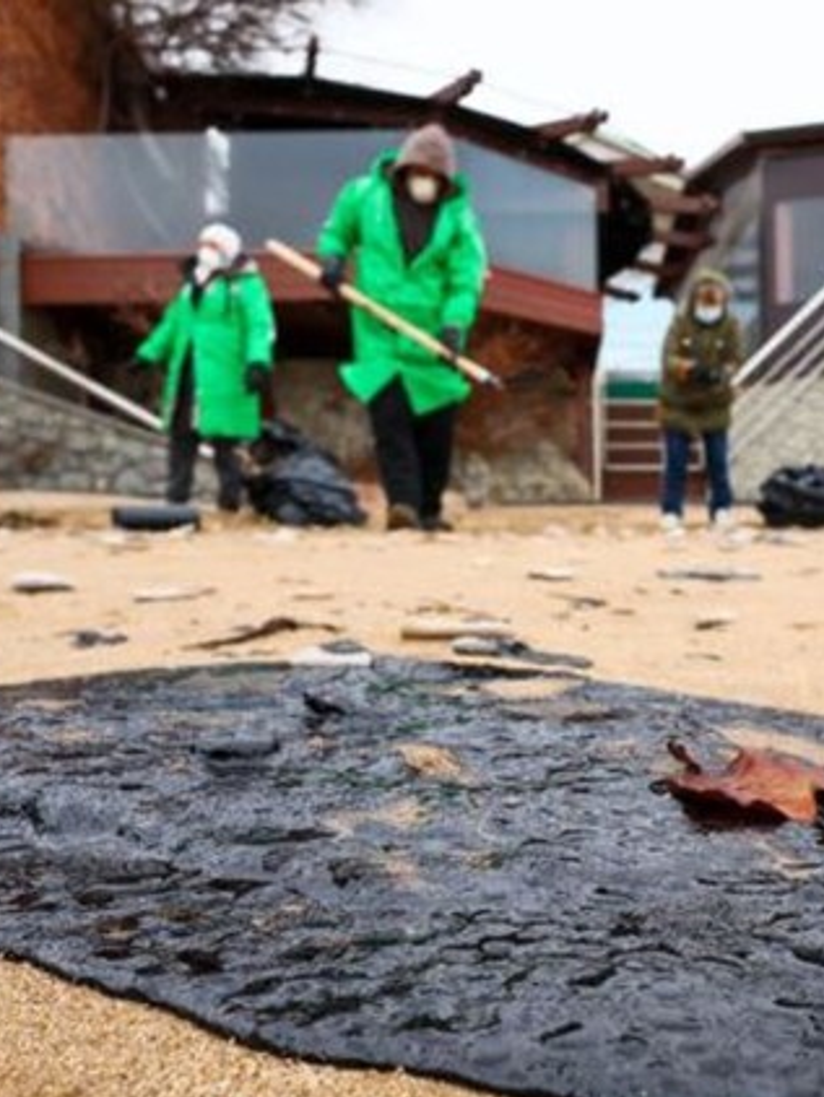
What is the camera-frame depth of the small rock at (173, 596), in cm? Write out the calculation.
Edges: (131, 597), (215, 591)
Physical size parallel to the image plane ~ 20.0 cm
Size in pixels = sqrt((215 - 131)**2 + (597 - 591)**2) = 84 px
Focal length ~ 1360 px
Depth = focal length * physical size / size in pixels = 1360 * 20.0 / 84 = 323.8 cm
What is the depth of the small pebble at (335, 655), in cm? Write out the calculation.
Edges: (287, 656), (373, 659)
Physical size parallel to the image plane ~ 14.1 cm
Size in pixels = sqrt((373 - 287)**2 + (659 - 656)**2) = 86 px
Depth = focal length * physical size / size in pixels = 1360 * 14.1 / 86 = 223.0 cm
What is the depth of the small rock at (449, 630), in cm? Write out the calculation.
Edges: (398, 630), (512, 630)
Physical size parallel to the image plane ~ 21.7 cm
Size in pixels = 512 - 398 = 114 px
Depth = focal length * physical size / size in pixels = 1360 * 21.7 / 114 = 258.9 cm
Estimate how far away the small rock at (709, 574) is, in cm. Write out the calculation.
Edges: (658, 574), (759, 576)
Physical size parallel to the image plane ~ 29.3 cm
Size in pixels = sqrt((759 - 658)**2 + (576 - 574)**2) = 101 px
Depth = focal length * physical size / size in pixels = 1360 * 29.3 / 101 = 394.5 cm
